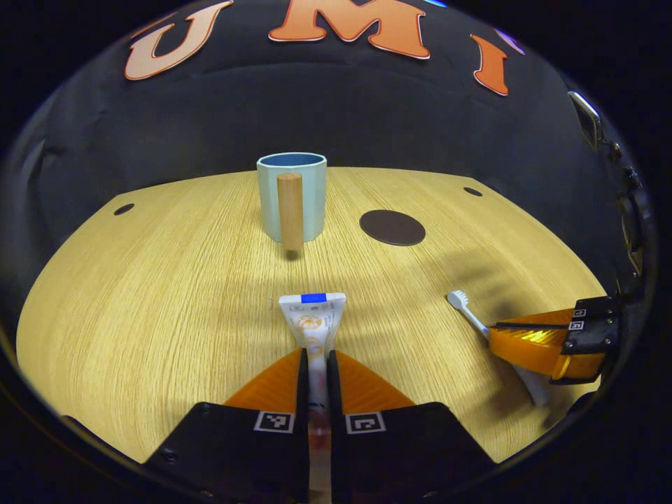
depth of the point at 349,317 Answer: Around 19.0cm.
Where in the image can you see the paste? Answer: 313,322
Depth estimate for the point at 263,113, please. Answer: Around 39.7cm.
